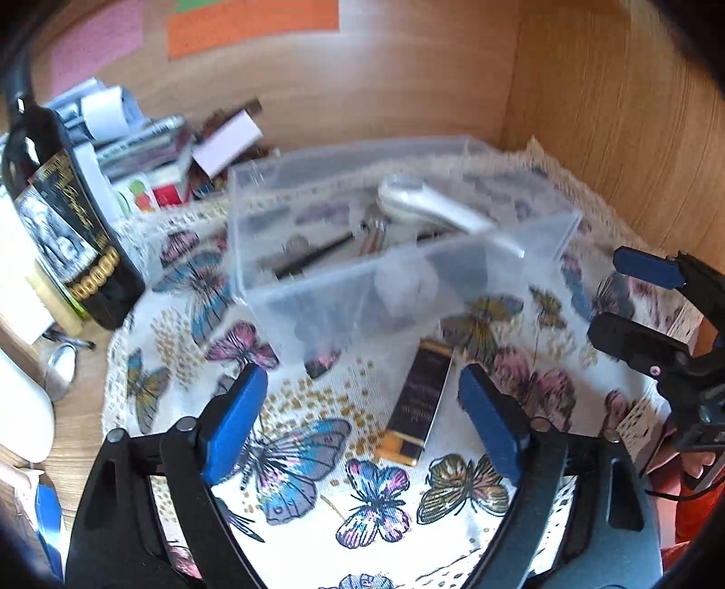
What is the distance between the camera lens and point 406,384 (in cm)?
15.1

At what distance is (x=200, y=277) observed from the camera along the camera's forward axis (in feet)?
0.67

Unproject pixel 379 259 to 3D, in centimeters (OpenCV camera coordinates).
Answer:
(0.7, -1.5, 12.3)

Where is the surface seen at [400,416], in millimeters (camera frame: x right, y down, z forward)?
(20, 66, 136)

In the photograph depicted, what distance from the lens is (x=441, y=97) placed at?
0.34 m

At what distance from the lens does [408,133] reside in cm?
37.0

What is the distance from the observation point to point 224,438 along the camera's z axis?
67 mm

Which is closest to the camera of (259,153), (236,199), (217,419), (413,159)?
(217,419)

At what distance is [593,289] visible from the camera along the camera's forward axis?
0.688 feet

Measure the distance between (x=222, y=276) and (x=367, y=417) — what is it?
157mm

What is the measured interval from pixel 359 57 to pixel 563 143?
32.7cm

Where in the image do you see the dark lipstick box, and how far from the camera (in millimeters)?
(418, 407), 139 millimeters

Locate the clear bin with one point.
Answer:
[362, 253]

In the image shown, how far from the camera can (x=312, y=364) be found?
0.16 metres

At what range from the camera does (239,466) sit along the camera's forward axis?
0.392 feet

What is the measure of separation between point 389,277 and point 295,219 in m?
0.17

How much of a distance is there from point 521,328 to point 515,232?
3.00 inches

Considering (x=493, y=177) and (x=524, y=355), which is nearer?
(x=524, y=355)

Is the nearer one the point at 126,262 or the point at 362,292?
the point at 362,292
